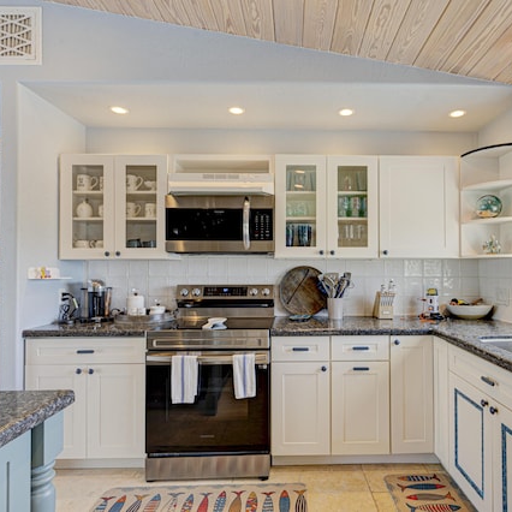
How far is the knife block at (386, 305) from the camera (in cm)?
288.7
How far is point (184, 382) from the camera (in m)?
2.314
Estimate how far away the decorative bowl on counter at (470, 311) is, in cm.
281.2
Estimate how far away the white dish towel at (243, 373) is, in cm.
232.8
